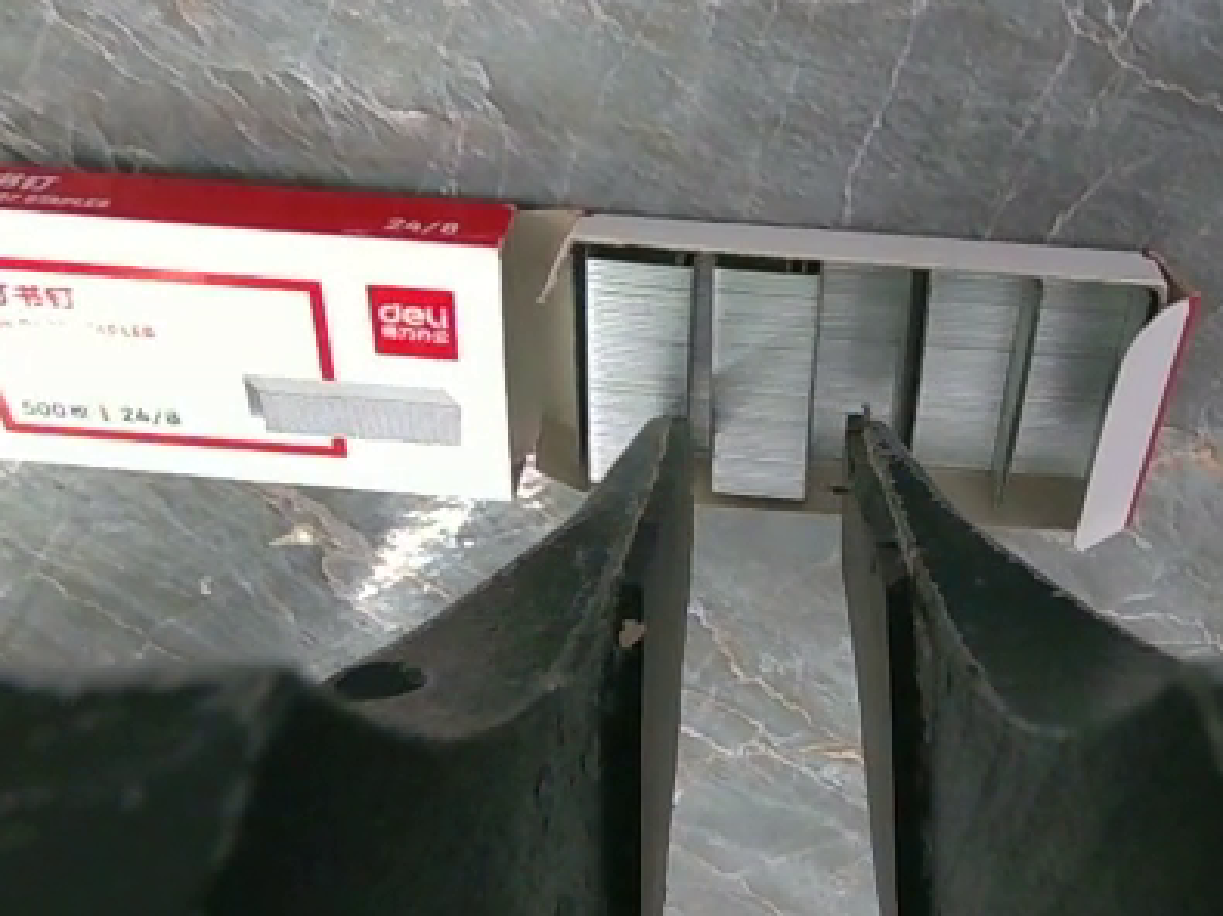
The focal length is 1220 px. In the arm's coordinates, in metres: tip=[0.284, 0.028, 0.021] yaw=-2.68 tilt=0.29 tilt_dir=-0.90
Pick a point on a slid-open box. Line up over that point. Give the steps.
Slid-open box: pixel (116, 320)
Going straight down, the gripper lands at: (766, 410)
Offset right in the image ≈ -0.076 m
Offset up in the image ≈ 0.018 m
Image right, in the arm's axes = (cos(yaw), sin(yaw)) = (cos(-2.68), sin(-2.68)) = (-0.895, -0.445)
Image up, in the arm's axes = (-sin(yaw), cos(yaw)) = (0.445, -0.895)
Move = offset right · image right + offset up · image up = -0.076 · (-0.895, -0.445) + 0.018 · (0.445, -0.895) = (0.076, 0.018) m
Target = tip + move = (0.284, 0.028) + (0.076, 0.018) = (0.360, 0.046) m
Length of the move = √(0.076² + 0.018²) = 0.078 m
Lined up before the move (within 0.02 m)? 0.078 ≥ 0.02, so no
